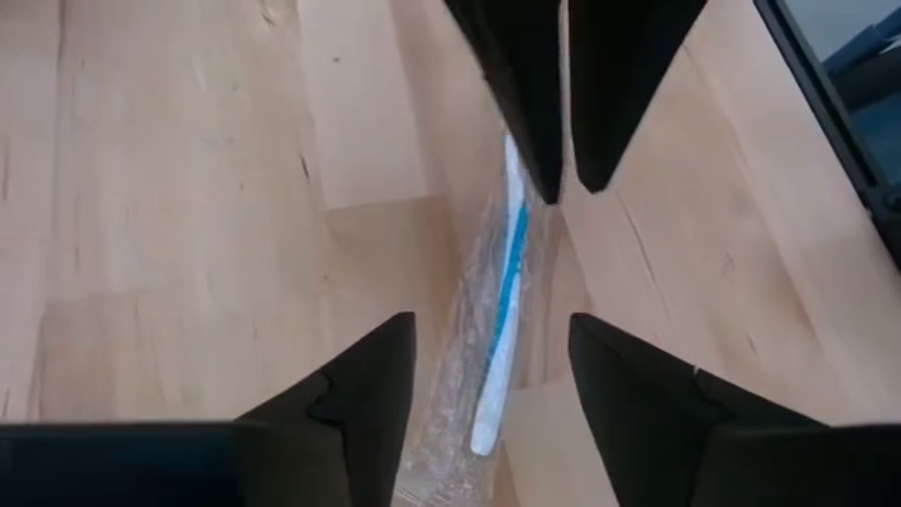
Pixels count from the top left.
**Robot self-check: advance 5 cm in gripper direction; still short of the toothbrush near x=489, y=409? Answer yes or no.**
No

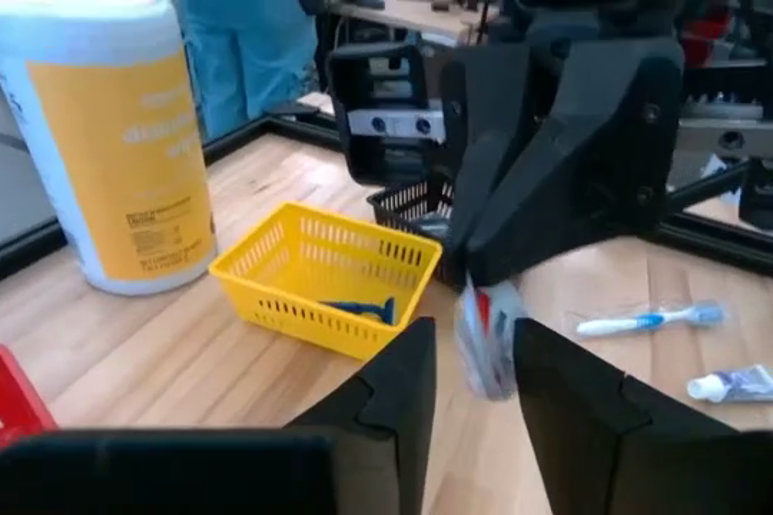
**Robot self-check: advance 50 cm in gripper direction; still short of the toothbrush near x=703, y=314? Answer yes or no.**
No

